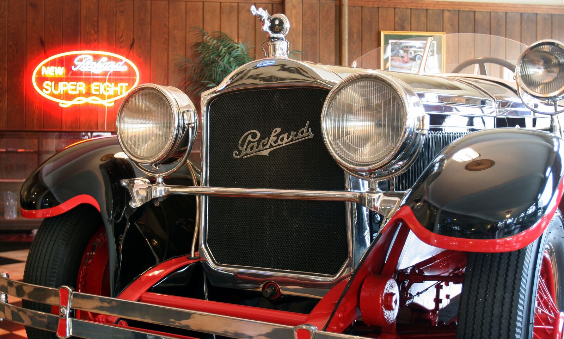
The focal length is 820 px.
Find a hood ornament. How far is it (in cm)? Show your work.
Position in the image: (273, 32)
Endpoints: (265, 9), (282, 57)
Apparent size = √((282 − 265)² + (57 − 9)²) = 51 px
Physical size ≈ 17.2 cm
Distance = focal length × physical size / apparent size = 820 × 17.2 / 51 = 276.5 cm
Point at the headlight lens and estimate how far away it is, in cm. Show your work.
Position in the image: (371, 123)
Endpoints: (323, 132), (423, 113)
Apparent size = √((423 − 323)² + (132 − 113)²) = 102 px
Physical size ≈ 28.7 cm
Distance = focal length × physical size / apparent size = 820 × 28.7 / 102 = 230.7 cm
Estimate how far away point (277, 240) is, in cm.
264.4
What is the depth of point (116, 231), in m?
2.807
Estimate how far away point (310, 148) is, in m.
2.562
